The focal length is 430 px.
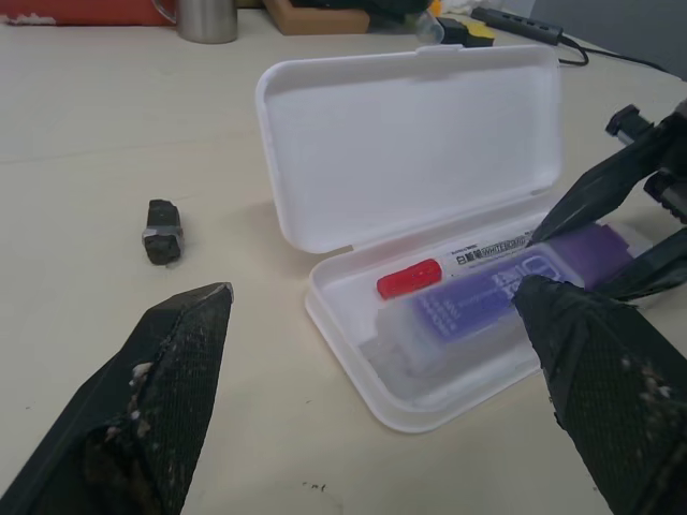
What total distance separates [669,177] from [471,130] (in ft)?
0.32

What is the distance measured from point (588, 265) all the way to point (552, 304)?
100 millimetres

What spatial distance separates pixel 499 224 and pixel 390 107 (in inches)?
4.21

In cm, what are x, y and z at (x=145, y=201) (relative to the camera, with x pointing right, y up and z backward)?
(-11.7, 3.5, -25.0)

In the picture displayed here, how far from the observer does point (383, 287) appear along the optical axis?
20.6 centimetres

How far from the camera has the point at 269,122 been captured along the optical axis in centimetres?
18.4

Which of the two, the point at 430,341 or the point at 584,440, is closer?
the point at 584,440

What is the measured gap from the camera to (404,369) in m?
0.18

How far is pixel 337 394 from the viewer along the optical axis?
0.561 ft

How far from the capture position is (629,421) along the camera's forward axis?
64 millimetres

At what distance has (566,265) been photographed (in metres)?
0.17

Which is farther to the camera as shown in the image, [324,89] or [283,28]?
[283,28]

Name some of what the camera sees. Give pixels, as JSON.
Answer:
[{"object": "red marker", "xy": [471, 260]}]

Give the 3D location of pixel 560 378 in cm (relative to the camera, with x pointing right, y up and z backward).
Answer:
(4.3, -2.4, -8.3)

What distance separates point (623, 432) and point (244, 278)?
0.575ft

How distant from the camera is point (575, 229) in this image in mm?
184

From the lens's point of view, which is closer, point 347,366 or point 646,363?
point 646,363

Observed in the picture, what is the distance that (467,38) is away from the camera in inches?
22.63
